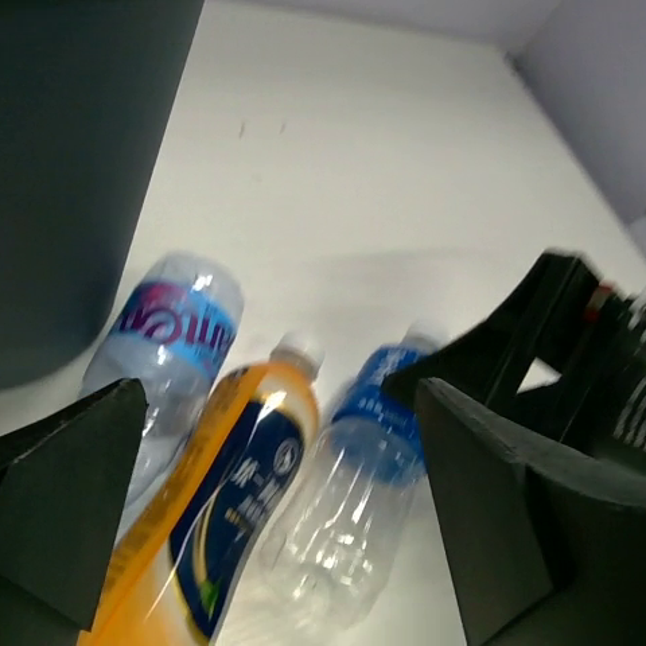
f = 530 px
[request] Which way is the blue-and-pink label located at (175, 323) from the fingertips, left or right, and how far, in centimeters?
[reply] My estimate is 5.6 cm to the left.
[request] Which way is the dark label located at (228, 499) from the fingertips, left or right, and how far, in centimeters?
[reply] My estimate is 2.7 cm to the left.
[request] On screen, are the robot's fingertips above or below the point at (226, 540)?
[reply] In the photo, the robot's fingertips are above the point at (226, 540).
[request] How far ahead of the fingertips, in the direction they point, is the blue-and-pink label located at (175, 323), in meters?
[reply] About 0.089 m, forward only.
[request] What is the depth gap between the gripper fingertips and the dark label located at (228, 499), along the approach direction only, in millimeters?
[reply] I'd say 11 mm.
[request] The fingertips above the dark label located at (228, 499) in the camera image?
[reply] Yes.
